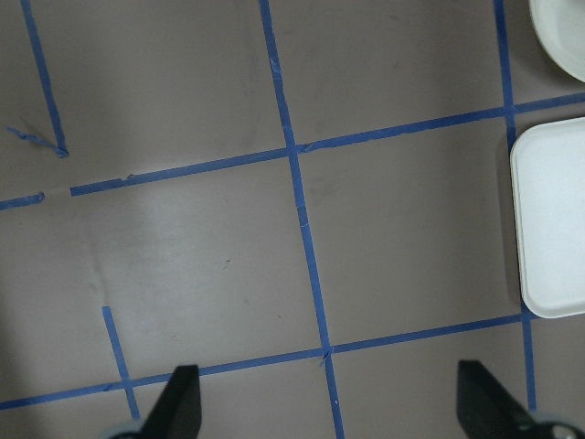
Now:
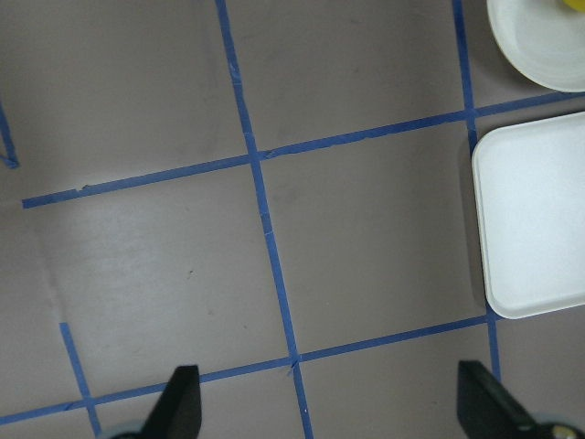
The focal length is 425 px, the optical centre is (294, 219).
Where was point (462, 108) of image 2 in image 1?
[502, 104]
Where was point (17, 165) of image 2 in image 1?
[67, 154]
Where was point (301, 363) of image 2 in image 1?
[333, 355]
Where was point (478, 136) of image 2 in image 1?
[517, 133]
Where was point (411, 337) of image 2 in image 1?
[444, 333]
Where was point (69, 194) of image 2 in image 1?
[114, 183]
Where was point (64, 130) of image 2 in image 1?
[112, 122]
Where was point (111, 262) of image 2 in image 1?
[152, 250]
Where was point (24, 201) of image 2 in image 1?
[72, 189]
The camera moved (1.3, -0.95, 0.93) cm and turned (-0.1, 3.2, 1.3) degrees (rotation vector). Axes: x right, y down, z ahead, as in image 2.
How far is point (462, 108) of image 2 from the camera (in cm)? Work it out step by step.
Match in image 1: (502, 104)
Lens distortion: small
Corrected for the turn = (502, 104) rotated by (0.1, -3.2, -1.3) degrees = (471, 102)
Parallax in x = 471 - 462 = 9 px, too small to triangulate
Estimated depth ≈ 45.9 cm
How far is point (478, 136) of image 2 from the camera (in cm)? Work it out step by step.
Match in image 1: (517, 133)
Lens distortion: small
Corrected for the turn = (517, 133) rotated by (0.1, -3.2, -1.3) degrees = (486, 130)
Parallax in x = 486 - 478 = 8 px, too small to triangulate
Estimated depth ≈ 46.6 cm
